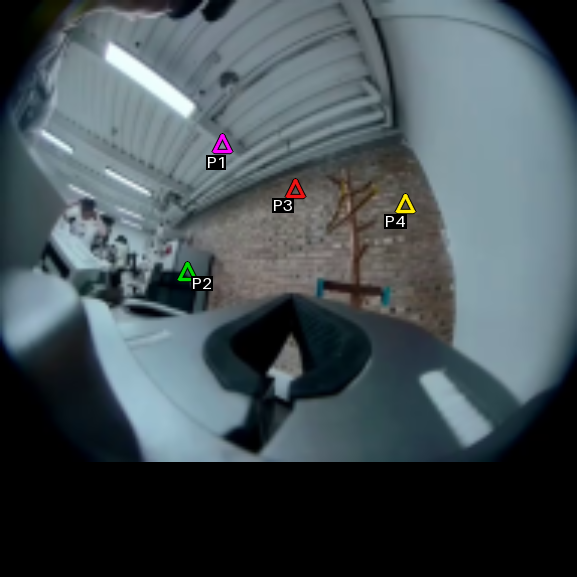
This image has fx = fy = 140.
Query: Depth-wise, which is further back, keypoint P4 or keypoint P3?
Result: keypoint P3
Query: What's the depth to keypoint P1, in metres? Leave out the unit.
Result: 1.42
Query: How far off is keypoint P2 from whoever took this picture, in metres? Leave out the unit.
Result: 1.49
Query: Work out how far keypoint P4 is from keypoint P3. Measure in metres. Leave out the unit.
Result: 1.03
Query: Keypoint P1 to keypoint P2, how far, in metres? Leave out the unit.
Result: 1.70
